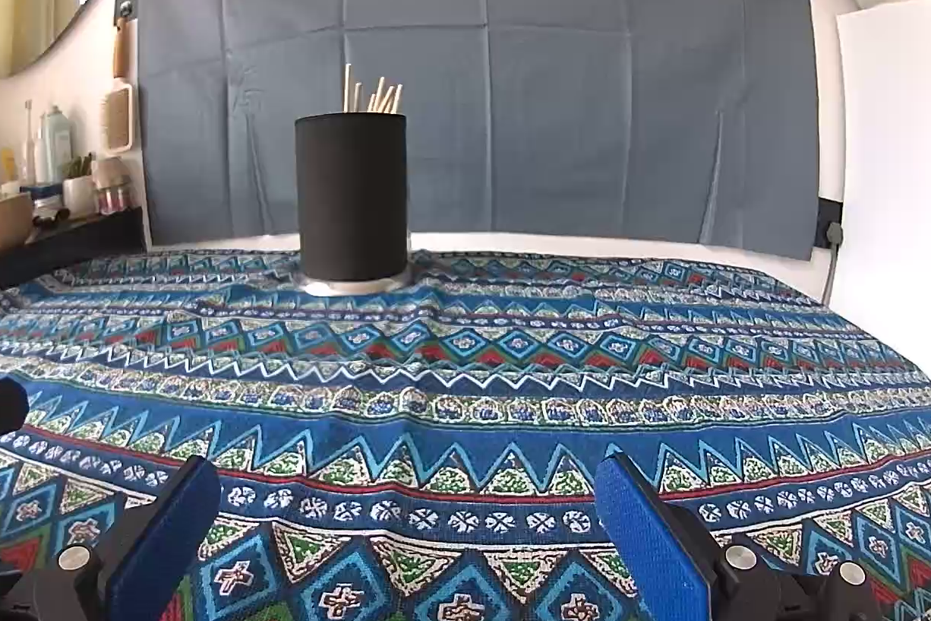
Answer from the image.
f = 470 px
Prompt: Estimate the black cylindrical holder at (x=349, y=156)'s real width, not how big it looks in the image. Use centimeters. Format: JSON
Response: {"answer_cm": 10.2}

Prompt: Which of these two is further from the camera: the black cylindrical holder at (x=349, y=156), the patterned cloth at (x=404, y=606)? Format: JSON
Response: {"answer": "black cylindrical holder"}

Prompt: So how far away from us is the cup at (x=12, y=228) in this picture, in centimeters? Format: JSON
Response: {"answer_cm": 45.1}

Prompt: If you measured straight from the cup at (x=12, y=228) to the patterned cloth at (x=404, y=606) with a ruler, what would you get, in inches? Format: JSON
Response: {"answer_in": 25.6}

